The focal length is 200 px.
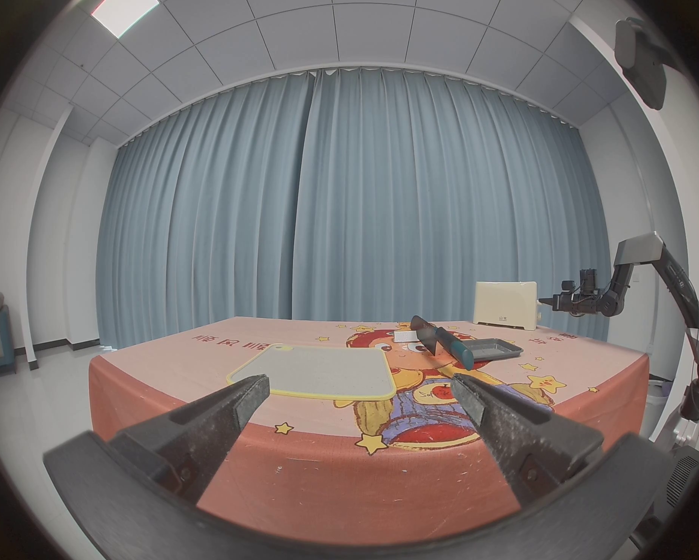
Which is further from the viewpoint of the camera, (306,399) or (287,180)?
(287,180)

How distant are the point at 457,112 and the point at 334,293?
177.1cm

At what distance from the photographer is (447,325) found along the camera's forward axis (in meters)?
0.641

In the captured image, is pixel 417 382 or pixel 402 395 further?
pixel 417 382

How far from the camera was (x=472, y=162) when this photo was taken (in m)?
1.188

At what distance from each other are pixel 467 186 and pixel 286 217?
128.1 cm

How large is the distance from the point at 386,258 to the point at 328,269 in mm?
368

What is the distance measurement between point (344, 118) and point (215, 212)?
120.1 cm

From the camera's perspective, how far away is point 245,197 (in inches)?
49.86

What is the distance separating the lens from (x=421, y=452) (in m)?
0.136

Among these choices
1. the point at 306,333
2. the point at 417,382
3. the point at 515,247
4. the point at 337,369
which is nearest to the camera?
the point at 417,382

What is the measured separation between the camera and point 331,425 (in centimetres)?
17.8

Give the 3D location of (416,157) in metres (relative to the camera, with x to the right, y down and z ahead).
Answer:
(0.463, -0.852, 1.198)

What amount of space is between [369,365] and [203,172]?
1.886 metres

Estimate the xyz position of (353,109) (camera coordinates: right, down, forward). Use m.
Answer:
(0.024, -1.338, 1.246)

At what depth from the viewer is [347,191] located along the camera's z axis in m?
1.255

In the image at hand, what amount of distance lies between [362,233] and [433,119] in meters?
1.154

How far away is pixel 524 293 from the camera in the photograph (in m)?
0.505

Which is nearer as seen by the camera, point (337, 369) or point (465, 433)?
point (465, 433)

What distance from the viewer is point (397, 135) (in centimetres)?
123.6

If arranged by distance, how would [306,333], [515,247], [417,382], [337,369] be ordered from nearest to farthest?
[417,382] < [337,369] < [306,333] < [515,247]

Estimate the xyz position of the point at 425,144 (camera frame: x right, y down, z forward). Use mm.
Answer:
(551, -997, 1223)

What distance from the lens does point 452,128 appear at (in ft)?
3.947
